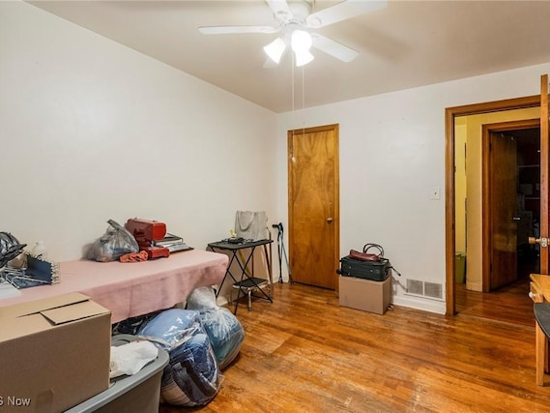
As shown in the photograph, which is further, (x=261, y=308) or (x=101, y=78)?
(x=261, y=308)

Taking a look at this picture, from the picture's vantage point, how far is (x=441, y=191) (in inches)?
118

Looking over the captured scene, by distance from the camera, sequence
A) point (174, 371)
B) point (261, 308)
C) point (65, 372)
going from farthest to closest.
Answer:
point (261, 308) > point (174, 371) > point (65, 372)

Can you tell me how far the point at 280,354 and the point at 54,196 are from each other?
196 cm

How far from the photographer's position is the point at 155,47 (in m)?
2.39

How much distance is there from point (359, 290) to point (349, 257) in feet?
1.22

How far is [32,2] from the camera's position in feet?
6.20

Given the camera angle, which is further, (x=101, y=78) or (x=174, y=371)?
(x=101, y=78)

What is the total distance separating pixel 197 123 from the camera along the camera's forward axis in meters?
3.00

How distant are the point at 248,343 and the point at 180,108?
7.24 ft

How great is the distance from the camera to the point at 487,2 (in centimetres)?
173

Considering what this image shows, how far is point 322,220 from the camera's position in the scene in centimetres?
386

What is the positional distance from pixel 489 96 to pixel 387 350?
8.29ft

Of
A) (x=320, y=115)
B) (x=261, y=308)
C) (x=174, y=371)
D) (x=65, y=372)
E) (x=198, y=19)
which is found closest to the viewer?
(x=65, y=372)

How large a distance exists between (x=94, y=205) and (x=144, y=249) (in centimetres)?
49

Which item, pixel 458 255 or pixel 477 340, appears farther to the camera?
pixel 458 255

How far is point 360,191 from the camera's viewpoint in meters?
3.52

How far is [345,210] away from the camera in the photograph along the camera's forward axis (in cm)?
363

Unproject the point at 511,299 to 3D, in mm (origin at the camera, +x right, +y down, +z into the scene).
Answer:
(2804, 1097, 3370)

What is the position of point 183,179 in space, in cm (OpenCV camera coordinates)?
(-88, -26, 286)

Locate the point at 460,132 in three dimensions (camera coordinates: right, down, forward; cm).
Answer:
(260, -103, 401)

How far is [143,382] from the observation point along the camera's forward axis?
1258mm

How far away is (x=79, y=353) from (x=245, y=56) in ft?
7.54
